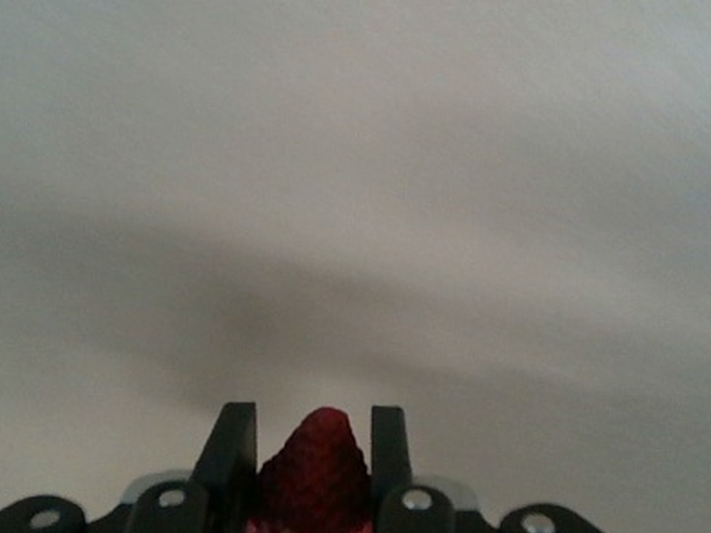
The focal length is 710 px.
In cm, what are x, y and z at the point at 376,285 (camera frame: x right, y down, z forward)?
(0.6, 0.5, 20.0)

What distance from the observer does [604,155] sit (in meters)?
0.18

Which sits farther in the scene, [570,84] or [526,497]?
[526,497]

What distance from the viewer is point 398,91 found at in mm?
182

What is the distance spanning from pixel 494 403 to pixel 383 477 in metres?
0.08

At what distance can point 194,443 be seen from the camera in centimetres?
22.3

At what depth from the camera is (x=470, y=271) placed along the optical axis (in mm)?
196

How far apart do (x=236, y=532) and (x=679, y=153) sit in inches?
5.52

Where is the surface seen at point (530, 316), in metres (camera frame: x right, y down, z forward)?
(0.049, 0.014, 0.199)

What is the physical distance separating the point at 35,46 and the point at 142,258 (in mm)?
66

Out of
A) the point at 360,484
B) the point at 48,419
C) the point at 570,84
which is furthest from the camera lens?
the point at 48,419

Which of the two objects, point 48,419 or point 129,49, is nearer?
point 129,49

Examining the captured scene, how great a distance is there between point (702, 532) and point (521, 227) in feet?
0.36

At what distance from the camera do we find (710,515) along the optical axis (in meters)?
0.21

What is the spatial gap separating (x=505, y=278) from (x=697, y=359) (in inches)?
2.31

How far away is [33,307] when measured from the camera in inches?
8.39

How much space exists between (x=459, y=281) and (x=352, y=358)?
39 mm

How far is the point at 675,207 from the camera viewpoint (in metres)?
0.18

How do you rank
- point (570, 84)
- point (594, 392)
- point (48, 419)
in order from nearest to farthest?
point (570, 84) < point (594, 392) < point (48, 419)

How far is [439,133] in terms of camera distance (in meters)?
0.18

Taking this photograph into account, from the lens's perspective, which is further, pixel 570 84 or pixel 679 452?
pixel 679 452

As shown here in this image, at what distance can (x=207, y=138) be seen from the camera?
0.19m

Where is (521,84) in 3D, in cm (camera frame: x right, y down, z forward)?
(4.3, -4.7, 17.9)
